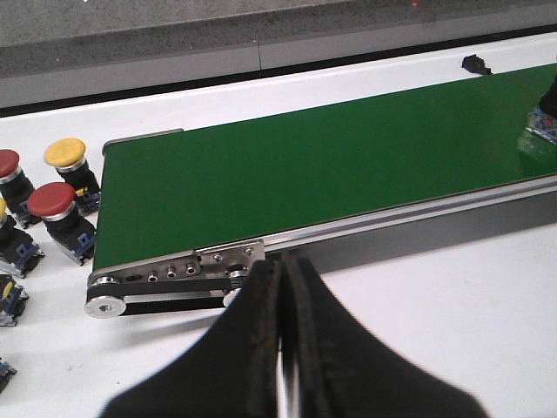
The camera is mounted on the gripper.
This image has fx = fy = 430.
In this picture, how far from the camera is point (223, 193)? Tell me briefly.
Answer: The z-distance from the camera to point (223, 193) is 365 mm.
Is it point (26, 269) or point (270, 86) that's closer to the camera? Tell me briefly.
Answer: Between point (26, 269) and point (270, 86), the one more in the foreground is point (26, 269).
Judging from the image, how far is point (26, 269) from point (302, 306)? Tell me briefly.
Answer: Measured in 3D, the distance from point (26, 269) to point (302, 306) is 397 mm.
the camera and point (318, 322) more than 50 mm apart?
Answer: yes
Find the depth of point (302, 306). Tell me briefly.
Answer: The camera sees point (302, 306) at a depth of 91 mm.
